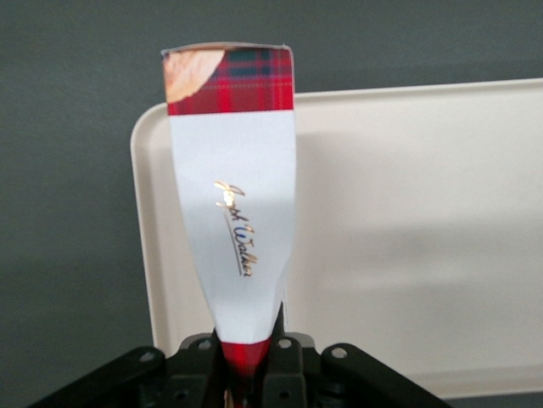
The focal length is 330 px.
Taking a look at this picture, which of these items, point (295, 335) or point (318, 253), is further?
point (318, 253)

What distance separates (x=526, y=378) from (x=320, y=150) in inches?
10.88

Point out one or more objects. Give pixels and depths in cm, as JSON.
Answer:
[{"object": "red cookie box", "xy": [235, 195], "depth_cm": 10.3}, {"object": "tray", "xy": [406, 229], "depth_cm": 28.5}]

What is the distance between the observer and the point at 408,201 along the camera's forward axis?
0.928 ft

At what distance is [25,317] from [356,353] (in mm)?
311

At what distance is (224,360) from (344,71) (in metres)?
0.240

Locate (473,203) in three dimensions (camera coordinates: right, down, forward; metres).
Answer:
(0.171, -0.004, 0.282)

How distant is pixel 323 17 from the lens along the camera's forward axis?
10.50 inches

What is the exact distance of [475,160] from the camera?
277 mm

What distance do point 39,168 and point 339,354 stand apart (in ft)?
0.954

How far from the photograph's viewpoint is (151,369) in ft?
0.339

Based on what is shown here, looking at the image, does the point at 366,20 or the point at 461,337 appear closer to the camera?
the point at 366,20

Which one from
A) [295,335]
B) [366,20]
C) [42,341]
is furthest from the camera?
[42,341]

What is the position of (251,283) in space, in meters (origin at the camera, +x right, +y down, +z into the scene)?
(-0.007, 0.025, 0.109)

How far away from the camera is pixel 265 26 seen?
0.267 metres

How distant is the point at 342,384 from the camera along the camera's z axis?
0.101m

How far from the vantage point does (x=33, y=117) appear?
0.894 feet

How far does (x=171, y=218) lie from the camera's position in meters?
0.283
